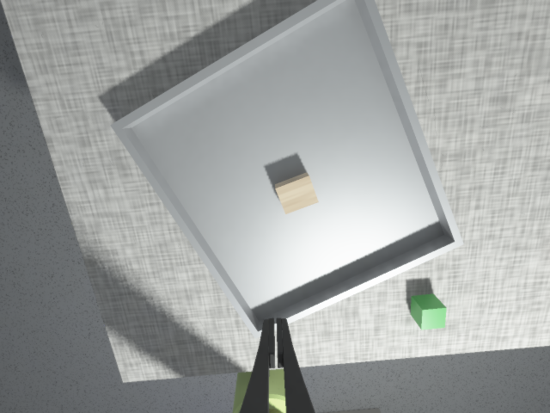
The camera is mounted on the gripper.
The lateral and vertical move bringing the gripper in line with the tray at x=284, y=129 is 1 centimeter to the right and 8 centimeters up.
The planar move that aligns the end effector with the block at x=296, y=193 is 2 centimeters to the right and 2 centimeters up.
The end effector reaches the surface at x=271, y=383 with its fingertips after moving 0 centimeters to the left, 22 centimeters down and 18 centimeters forward.
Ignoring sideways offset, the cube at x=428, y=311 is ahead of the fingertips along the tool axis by 16 centimeters.
